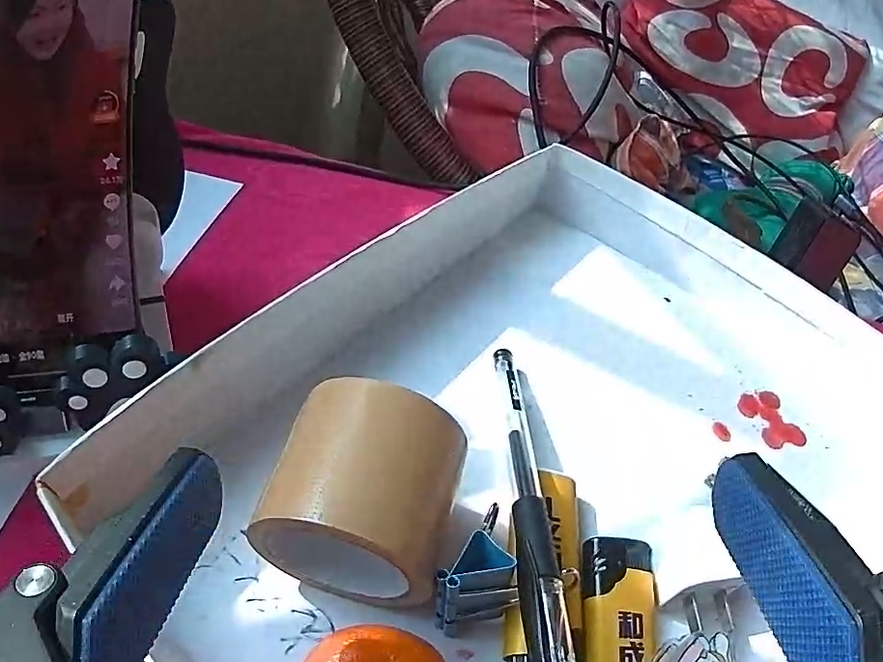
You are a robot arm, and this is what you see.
**Question:** Find the distance between the tape roll and the camera. Tell me briefly.
**Answer:** Roughly 0.13 metres.

**Question:** Find the distance between the white tray and the camera. Tell me briefly.
**Answer:** Roughly 0.28 metres.

**Question:** Verify: width of the tape roll > 0.022 metres?
**Answer:** Yes

